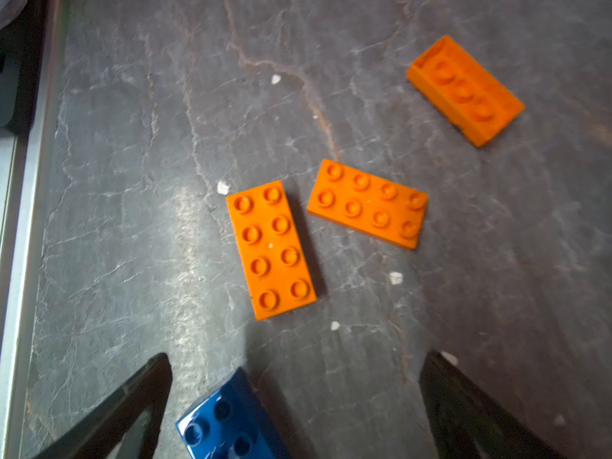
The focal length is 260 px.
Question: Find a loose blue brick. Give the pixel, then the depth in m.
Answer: (231,421), 0.119 m

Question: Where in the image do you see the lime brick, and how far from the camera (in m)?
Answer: not in the image

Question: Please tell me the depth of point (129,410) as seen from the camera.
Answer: 0.072 m

